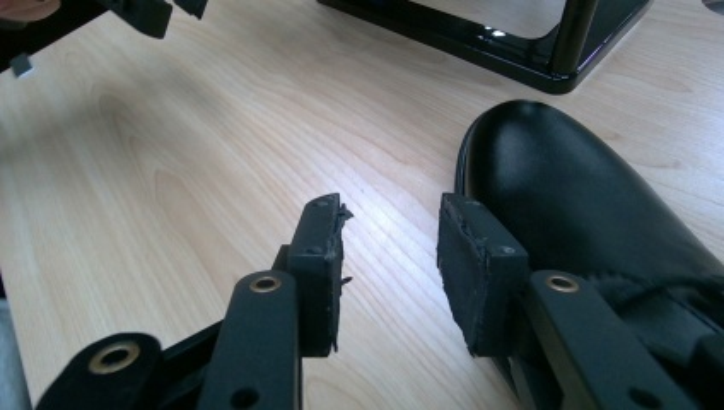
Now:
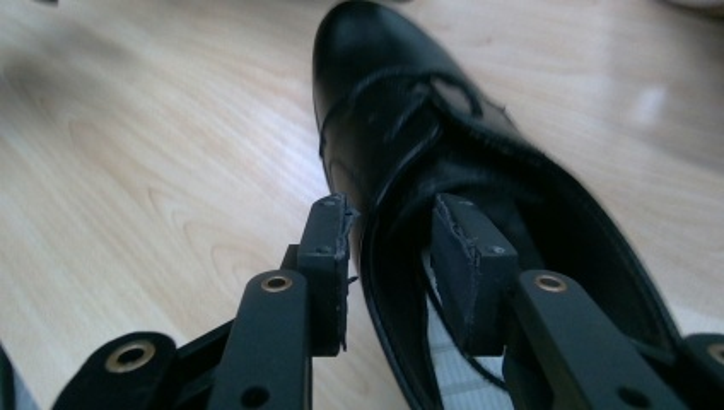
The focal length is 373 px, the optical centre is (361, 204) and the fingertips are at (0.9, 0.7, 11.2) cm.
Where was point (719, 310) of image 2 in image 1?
out of view
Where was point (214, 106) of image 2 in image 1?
[320, 186]
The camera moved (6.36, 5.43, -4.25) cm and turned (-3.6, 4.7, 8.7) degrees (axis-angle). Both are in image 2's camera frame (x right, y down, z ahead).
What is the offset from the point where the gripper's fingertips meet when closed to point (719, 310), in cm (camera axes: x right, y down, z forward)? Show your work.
In image 1: out of view, so can't triangulate
Estimated depth ≈ 16.4 cm
Right of the camera ≈ 15.9 cm
Down from the camera ≈ 4.7 cm
Offset = (right, down, depth) - fingertips = (15.9, 4.7, 16.4) - (0.9, 0.7, 11.2) = (15.0, 4.0, 5.2) cm
Would the fingertips close on that exact spot? no
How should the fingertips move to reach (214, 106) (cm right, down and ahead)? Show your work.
In image 1: (320, 186)
Lens distortion: small
Corrected for the turn = (320, 186) rotated by (3.6, -4.7, -8.7) degrees = (284, 171)
Disparity in x = 284 - 214 = 70 px
Pixels from centre = 284 - 361 = -77 px
Depth = (focal length × move right - pixels from centre × move ahead) / disparity = (373 × 6.36 - (-77) × (-4.25)) / 70 = (2372.28 - 327.25) / 70 = 2045.03 / 70 = 29.2 cm
Right of the camera = (x - centre x) × depth / focal length = (214 - 361) × 29.2 / 373 = -11.5 cm
Down from the camera = (y - centre y) × depth / focal length = (106 - 204) × 29.2 / 373 = -7.7 cm
Offset = (right, down, depth) - fingertips = (-11.5, -7.7, 29.2) - (0.9, 0.7, 11.2) = (-12.4, -8.4, 18.0) cm
Would the fingertips close on that exact spot? no
